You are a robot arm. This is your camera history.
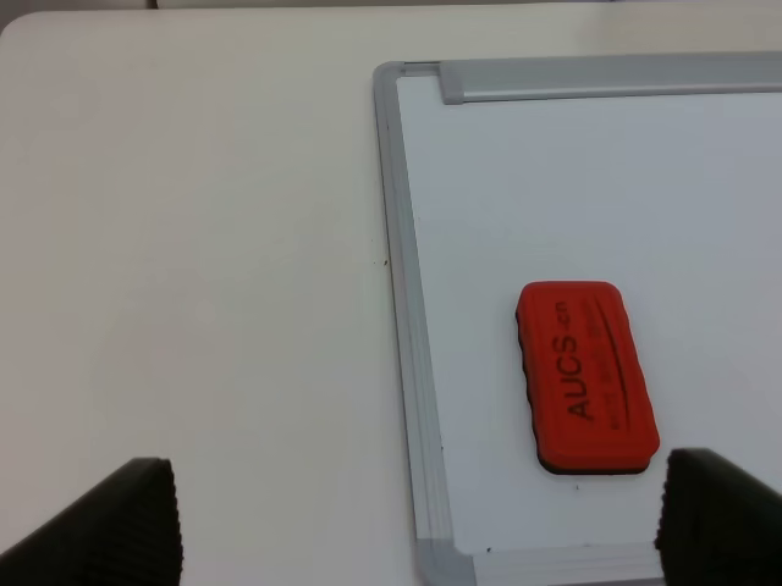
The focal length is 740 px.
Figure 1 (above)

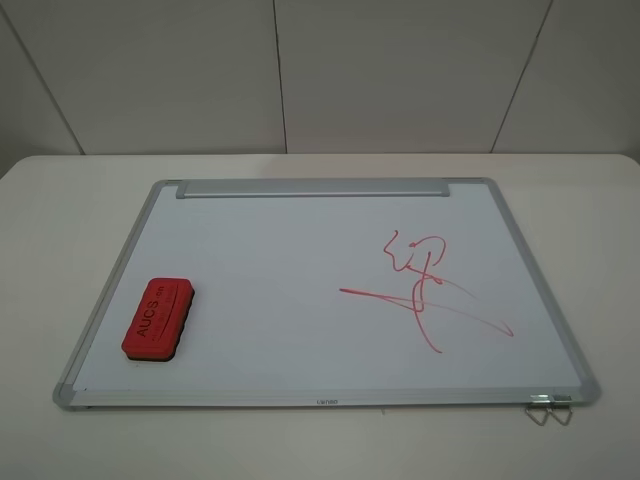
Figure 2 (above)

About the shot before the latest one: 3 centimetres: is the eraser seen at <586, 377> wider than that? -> yep
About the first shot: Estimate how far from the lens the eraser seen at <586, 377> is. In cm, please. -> ~33.0 centimetres
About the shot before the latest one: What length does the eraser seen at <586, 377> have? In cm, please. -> ~9.3 centimetres
